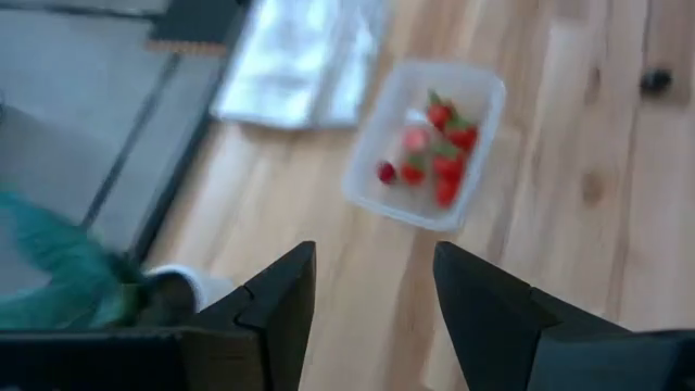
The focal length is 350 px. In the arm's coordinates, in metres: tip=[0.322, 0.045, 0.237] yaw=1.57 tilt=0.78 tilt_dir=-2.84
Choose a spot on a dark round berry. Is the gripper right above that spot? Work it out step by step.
Dark round berry: pixel (657, 79)
Spot straight below the gripper: (437, 313)
Offset right in the picture ~ 0.242 m
Offset up in the picture ~ 0.222 m
Picture right, in the arm's axes = (cos(yaw), sin(yaw)) = (cos(1.57), sin(1.57)) = (0.001, 1.000)
Picture up, in the arm's axes = (-sin(yaw), cos(yaw)) = (-1.000, 0.001)
Move = offset right * picture right + offset up * picture up = 0.242 * (0.001, 1.000) + 0.222 * (-1.000, 0.001) = (-0.222, 0.242) m
New position = tip + move = (0.322, 0.045) + (-0.222, 0.242) = (0.100, 0.287) m
Distance to move = sqrt((-0.222)**2 + 0.242**2) = 0.328 m
Lined up (within 0.02 m)? 0.328 >= 0.02, so no
